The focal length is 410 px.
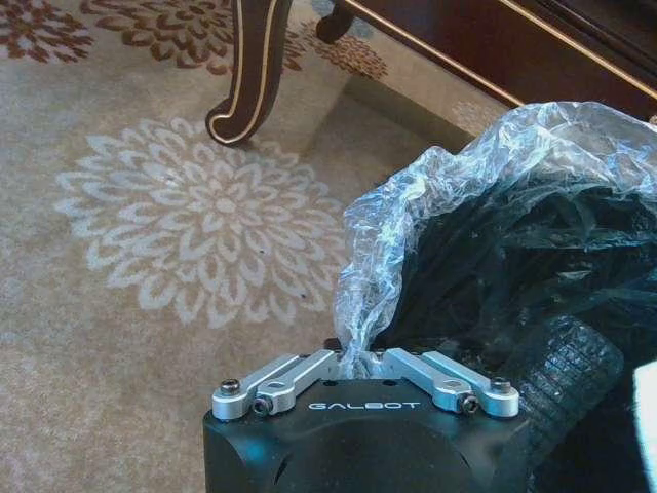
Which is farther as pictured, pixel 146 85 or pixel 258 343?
pixel 146 85

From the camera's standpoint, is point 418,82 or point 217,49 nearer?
point 217,49

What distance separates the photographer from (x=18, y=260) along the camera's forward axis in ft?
1.516

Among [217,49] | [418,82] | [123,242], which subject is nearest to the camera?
[123,242]

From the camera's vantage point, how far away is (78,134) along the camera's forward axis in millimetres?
613

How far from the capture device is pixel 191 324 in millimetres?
500

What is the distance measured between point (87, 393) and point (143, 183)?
31.8cm

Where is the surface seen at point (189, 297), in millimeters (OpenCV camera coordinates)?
(-181, 59, 521)

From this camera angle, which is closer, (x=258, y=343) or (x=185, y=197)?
(x=258, y=343)

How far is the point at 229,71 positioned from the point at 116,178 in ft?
1.431

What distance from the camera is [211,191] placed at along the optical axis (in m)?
0.652

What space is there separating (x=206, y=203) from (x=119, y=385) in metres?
0.301

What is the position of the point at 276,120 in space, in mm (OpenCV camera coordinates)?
(-112, -277, 854)

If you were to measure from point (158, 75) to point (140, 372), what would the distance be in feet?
1.973

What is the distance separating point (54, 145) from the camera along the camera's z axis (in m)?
0.582

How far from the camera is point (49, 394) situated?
15.56 inches

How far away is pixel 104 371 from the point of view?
42.8cm

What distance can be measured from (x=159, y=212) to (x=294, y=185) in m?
0.250

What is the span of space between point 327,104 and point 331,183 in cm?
29.8

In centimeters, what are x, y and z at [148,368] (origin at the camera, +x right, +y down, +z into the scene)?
(-20.1, 12.9, 44.7)

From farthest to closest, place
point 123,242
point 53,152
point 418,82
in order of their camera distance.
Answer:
point 418,82, point 53,152, point 123,242

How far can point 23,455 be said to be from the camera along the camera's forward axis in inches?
14.15

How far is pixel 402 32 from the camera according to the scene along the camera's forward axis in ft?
1.784
